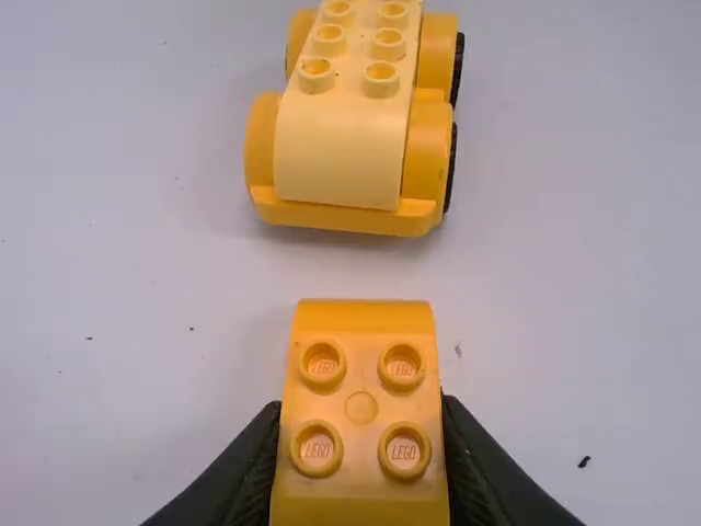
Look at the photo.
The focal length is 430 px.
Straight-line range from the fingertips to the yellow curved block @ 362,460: 0.013 m.
